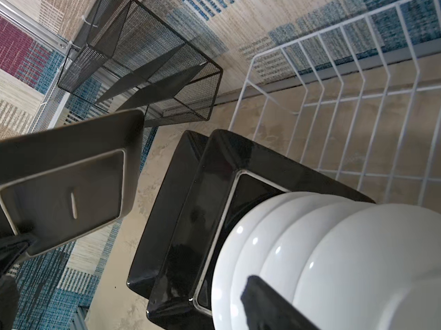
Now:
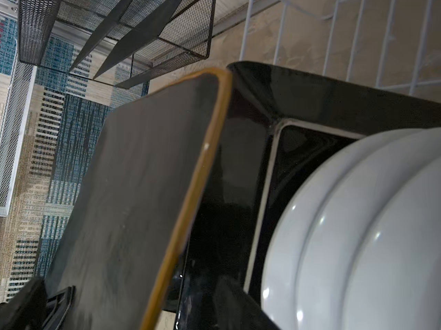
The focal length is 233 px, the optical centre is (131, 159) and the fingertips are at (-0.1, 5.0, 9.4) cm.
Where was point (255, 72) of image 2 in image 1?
[230, 138]
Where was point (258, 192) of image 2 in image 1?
[218, 217]
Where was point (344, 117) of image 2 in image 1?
[282, 178]
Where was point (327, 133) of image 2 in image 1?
[269, 185]
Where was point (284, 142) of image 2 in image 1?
[241, 185]
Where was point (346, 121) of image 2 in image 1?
[282, 181]
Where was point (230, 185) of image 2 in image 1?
[199, 209]
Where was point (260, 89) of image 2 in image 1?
[231, 148]
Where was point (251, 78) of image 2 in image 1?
[227, 141]
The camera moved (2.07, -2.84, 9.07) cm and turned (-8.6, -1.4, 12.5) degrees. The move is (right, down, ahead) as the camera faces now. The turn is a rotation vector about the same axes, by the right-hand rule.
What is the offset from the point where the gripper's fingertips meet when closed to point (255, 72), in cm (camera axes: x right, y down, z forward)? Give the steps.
Match in image 1: (230, 138)
Lens distortion: small
With the camera's turn undone = (230, 138) rotated by (8.6, 1.4, -12.5) degrees = (229, 79)
Disparity in x = 229 - 255 = -26 px
Pixels from centre = 229 - 131 = 98 px
Depth = (focal length * move right - pixels from centre * move ahead) / disparity = (233 * 2.07 - 98 * 9.07) / (-26) = (482.31 - 888.86) / (-26) = -406.55 / (-26) = 15.6 cm
Right of the camera ≈ 8.3 cm
Down from the camera ≈ -5.5 cm
Offset = (right, down, depth) - fingertips = (8.3, -5.5, 15.6) - (-0.1, 5.0, 9.4) = (8.4, -10.5, 6.2) cm
Between the fingers? no
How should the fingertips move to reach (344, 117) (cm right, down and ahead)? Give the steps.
Match in image 1: (282, 178)
Lens distortion: small
With the camera's turn undone = (282, 178) rotated by (8.6, 1.4, -12.5) degrees = (288, 109)
Disparity in x = 288 - 344 = -56 px
Pixels from centre = 288 - 131 = 157 px
Depth = (focal length * move right - pixels from centre * move ahead) / disparity = (233 * 2.07 - 157 * 9.07) / (-56) = (482.31 - 1423.99) / (-56) = -941.68 / (-56) = 16.8 cm
Right of the camera ≈ 15.5 cm
Down from the camera ≈ -2.8 cm
Offset = (right, down, depth) - fingertips = (15.5, -2.8, 16.8) - (-0.1, 5.0, 9.4) = (15.6, -7.8, 7.4) cm
Between the fingers? no
